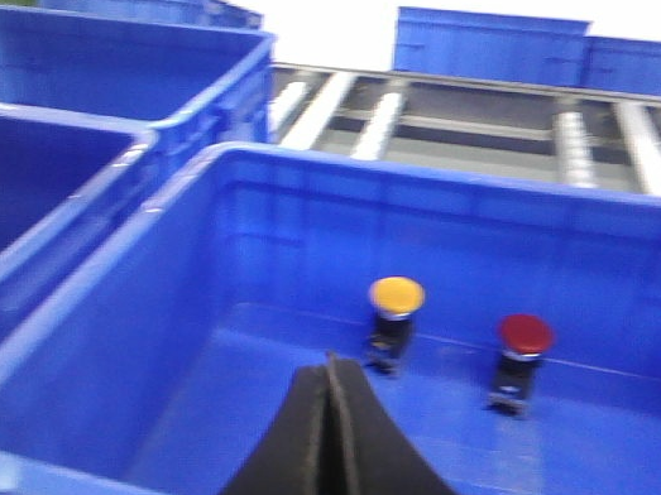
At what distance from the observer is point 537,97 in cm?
110.4

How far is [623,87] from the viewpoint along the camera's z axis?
1.75m

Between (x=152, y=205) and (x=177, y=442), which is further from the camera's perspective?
(x=177, y=442)

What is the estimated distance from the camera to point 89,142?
1.749 feet

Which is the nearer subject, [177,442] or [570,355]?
[177,442]

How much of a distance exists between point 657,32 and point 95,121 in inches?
63.95

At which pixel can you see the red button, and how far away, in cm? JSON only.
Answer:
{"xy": [523, 335], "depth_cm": 45.8}

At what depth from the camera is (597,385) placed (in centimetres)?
52.2

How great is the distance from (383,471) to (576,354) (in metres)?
0.50

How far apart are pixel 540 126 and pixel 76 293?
3.158 feet

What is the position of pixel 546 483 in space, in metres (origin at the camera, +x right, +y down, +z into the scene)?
(0.152, 0.166, 0.448)

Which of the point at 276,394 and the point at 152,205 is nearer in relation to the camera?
the point at 152,205

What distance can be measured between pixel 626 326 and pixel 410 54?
1.15 m

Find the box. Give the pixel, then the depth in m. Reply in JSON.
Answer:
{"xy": [448, 186], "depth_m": 0.476}

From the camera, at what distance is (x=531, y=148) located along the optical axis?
1101 mm

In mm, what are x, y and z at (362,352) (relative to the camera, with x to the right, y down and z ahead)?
(27, 92, 542)

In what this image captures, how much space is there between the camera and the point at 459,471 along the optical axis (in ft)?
1.49

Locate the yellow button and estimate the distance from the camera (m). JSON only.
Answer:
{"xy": [398, 296], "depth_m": 0.487}

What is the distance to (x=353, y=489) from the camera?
0.07 meters

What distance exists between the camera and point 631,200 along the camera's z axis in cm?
45.4
